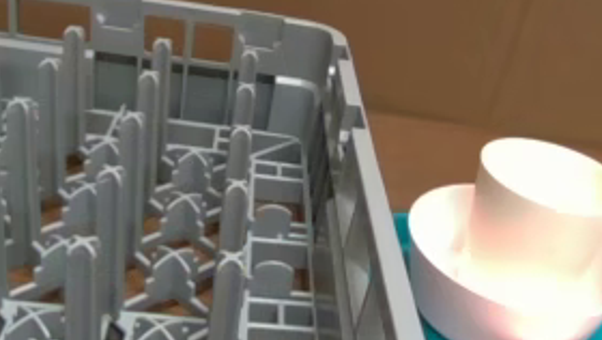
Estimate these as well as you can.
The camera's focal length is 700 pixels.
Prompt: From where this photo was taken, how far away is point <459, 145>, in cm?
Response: Approximately 59.1 centimeters.

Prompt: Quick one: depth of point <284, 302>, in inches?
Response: Maybe 13.6 inches.

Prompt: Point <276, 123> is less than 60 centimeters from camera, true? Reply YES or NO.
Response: YES

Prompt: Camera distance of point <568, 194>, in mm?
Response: Its depth is about 360 millimeters.

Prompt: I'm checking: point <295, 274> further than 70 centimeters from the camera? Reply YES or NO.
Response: NO

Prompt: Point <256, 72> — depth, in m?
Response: 0.476 meters.

